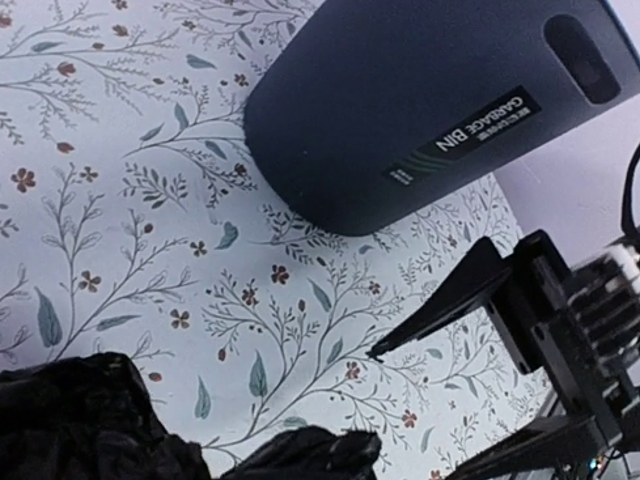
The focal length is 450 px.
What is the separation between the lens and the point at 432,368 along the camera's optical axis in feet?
1.345

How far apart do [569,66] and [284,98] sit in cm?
21.2

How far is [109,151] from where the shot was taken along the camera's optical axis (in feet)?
0.944

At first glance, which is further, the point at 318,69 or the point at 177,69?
the point at 177,69

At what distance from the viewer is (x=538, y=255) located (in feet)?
0.666

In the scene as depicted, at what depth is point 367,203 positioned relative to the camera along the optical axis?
35.5 cm

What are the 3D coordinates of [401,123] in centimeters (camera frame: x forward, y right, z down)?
(28.7, 5.3, -7.8)

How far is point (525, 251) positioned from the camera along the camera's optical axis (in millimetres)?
205

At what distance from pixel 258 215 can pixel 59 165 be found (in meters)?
0.158

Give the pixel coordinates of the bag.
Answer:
(97,471)

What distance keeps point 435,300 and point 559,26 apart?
0.544 ft

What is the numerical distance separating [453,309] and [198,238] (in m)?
0.184

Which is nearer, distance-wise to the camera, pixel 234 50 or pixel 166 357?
pixel 166 357

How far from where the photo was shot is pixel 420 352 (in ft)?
1.339

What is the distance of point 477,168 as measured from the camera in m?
0.308

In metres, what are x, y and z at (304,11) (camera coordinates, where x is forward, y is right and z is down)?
(0.563, -0.024, -0.317)

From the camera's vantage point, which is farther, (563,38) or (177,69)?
(177,69)

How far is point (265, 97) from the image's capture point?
0.364 metres
